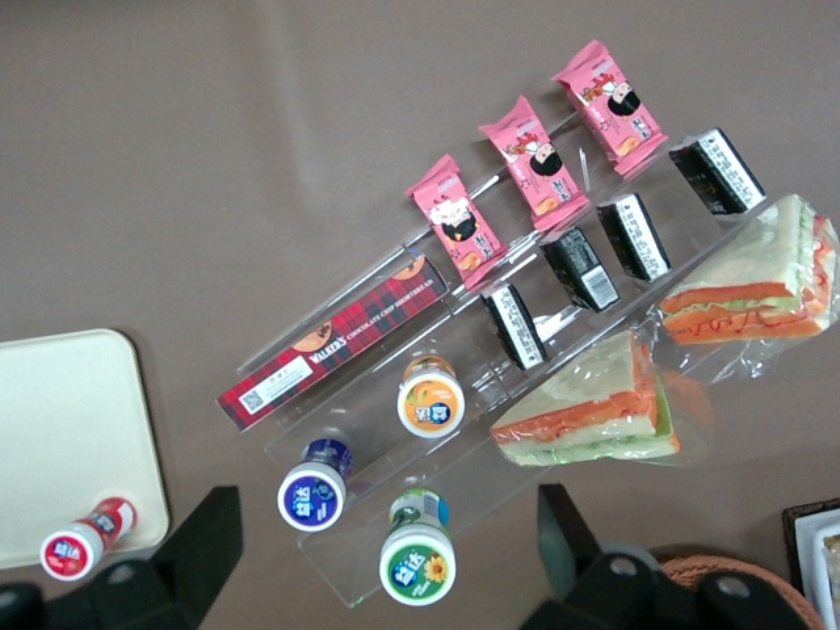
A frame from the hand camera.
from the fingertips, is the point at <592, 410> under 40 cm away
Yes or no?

Yes.

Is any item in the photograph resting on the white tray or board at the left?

Yes, a small red and white canister is resting on it.

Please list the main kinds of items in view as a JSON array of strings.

["pink snack packets", "small black packages with white labels", "red and black plaid cookie box", "small round canisters", "wrapped sandwiches", "clear plastic tray", "white tray or board", "black gripper fingers"]

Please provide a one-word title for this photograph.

Snacks

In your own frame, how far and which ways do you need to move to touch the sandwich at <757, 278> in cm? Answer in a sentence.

To bring the fingertips to the sandwich at <757, 278>, the gripper must move 22.8 cm right, 5.4 cm up and 18.6 cm forward.

